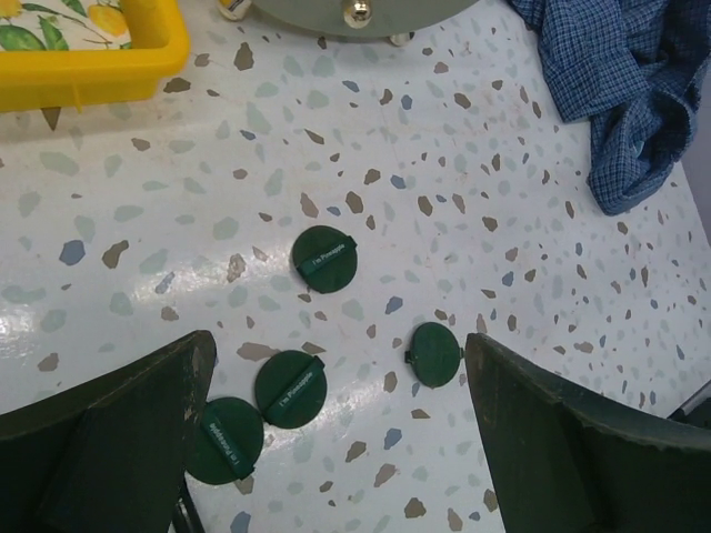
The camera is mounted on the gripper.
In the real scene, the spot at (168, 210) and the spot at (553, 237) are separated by 37.9 centimetres, point to point.
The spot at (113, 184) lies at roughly 27.1 centimetres from the camera.
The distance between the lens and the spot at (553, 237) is 46.4 centimetres.
